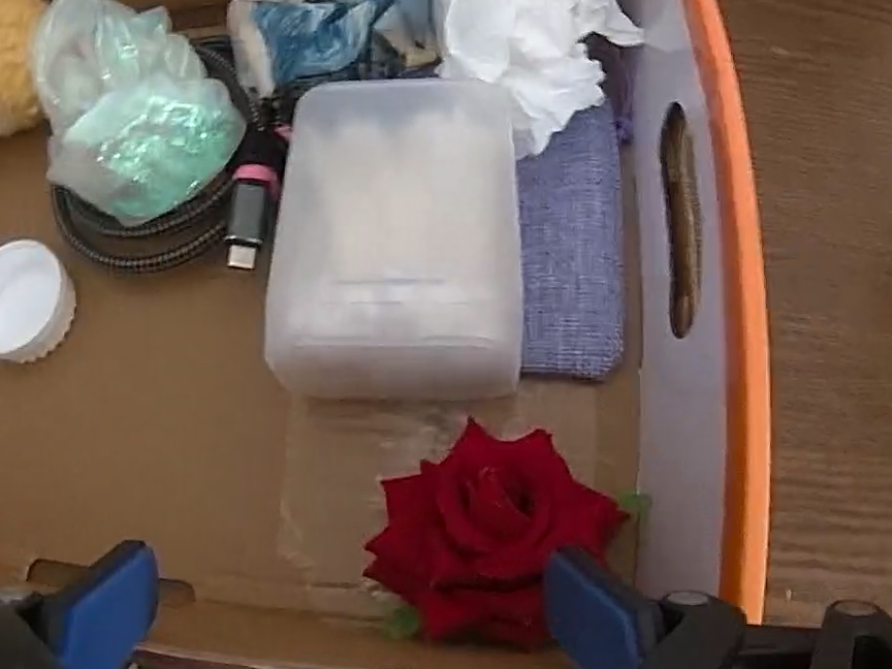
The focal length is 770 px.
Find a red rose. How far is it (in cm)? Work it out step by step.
Pixel: (491, 530)
Endpoints: (414, 613), (565, 461)
Size in the image = sqrt((565 - 414)^2 + (613 - 461)^2) = 214 px
Real size ≈ 5.1 cm
Depth = focal length * real size / size in the image = 770 * 5.1 / 214 = 18.4 cm
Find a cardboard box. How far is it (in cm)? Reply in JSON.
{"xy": [703, 44], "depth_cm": 16.5}
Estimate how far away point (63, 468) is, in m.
0.231
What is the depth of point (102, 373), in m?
0.238
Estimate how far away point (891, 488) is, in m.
0.189
